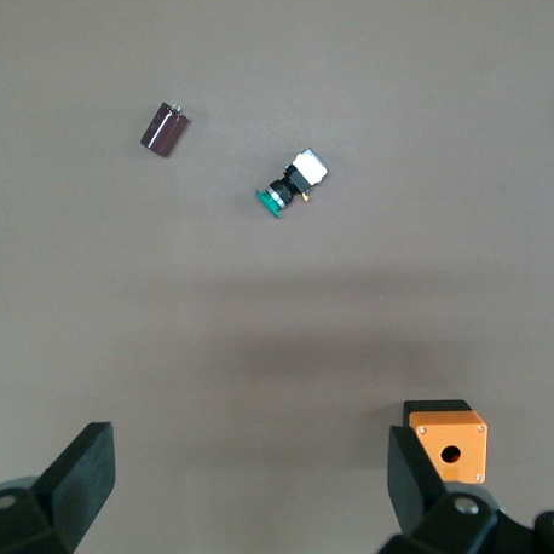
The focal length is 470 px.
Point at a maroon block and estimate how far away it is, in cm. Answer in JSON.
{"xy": [165, 130], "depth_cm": 50.2}
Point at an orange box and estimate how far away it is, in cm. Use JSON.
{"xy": [449, 442], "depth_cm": 51.2}
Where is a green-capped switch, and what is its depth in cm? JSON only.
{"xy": [290, 184], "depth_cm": 50.9}
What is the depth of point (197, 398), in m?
0.57
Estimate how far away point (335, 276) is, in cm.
54.5
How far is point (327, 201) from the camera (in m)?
0.53
